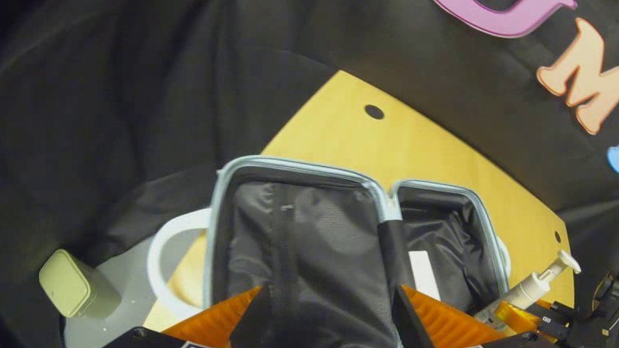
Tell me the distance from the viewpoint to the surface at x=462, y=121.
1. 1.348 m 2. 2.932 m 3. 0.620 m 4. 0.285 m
3
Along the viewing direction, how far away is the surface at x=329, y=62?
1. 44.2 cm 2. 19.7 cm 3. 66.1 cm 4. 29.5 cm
3
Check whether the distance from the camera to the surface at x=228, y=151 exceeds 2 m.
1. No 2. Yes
1
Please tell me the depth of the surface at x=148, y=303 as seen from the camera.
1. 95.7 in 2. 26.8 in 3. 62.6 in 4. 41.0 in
2
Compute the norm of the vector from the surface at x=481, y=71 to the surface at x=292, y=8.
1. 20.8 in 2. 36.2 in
1
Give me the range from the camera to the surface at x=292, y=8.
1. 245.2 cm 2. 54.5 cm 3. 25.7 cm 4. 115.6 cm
2
